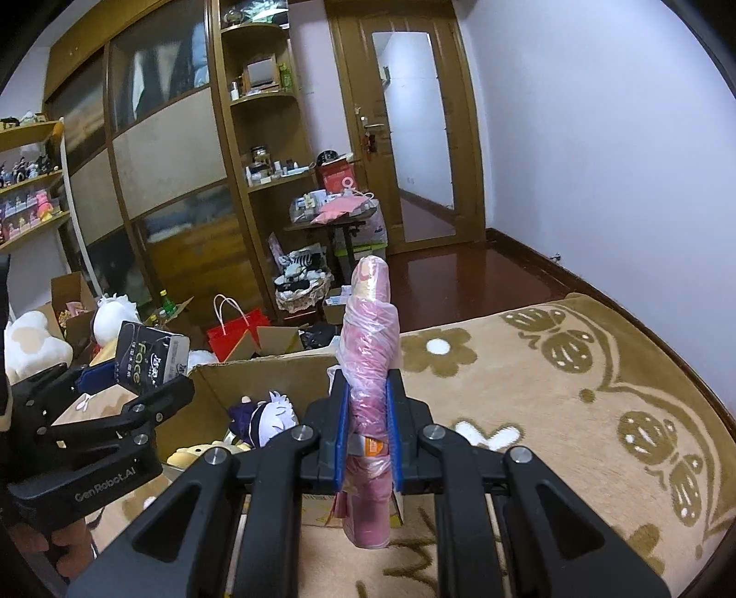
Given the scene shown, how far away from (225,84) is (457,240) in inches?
72.89

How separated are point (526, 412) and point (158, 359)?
1.159 ft

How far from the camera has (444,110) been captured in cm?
157.4

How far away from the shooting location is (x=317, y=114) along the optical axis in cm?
147.6

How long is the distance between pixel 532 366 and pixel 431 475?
34.9cm

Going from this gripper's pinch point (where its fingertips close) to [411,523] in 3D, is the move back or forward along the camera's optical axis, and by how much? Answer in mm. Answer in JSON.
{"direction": "forward", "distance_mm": 77}

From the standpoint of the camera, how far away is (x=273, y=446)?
6.8 cm

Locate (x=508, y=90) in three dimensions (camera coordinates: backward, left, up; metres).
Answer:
(-1.203, -0.872, 1.320)

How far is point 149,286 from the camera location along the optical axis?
126.3 cm

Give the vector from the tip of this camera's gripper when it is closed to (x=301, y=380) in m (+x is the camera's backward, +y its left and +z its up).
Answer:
(-0.168, 0.073, -0.045)

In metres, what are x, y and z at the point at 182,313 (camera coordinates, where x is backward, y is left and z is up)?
(-1.097, 0.840, -0.036)

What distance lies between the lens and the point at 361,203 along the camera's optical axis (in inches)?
43.80

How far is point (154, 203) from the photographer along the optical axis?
1058 millimetres

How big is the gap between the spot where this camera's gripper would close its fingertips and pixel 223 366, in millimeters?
241

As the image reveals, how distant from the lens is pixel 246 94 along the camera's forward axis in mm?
943

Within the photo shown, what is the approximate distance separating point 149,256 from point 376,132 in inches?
62.13

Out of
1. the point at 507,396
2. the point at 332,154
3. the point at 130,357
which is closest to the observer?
the point at 130,357

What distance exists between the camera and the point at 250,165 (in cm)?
118.0

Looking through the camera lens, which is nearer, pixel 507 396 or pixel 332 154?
pixel 507 396

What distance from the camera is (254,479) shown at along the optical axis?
0.201 feet

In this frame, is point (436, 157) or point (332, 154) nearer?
point (332, 154)

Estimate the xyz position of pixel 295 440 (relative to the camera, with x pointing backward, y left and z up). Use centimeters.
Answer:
(-7.2, 2.0, -3.8)

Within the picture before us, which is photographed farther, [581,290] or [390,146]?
[390,146]

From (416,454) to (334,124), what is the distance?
189.1 centimetres

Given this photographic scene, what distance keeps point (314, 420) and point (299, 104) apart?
5.173 feet

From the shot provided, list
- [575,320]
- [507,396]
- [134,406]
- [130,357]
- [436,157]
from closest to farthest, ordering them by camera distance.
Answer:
[134,406]
[130,357]
[507,396]
[575,320]
[436,157]

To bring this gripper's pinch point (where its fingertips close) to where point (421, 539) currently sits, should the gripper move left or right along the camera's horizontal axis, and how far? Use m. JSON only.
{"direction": "right", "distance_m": 0.048}
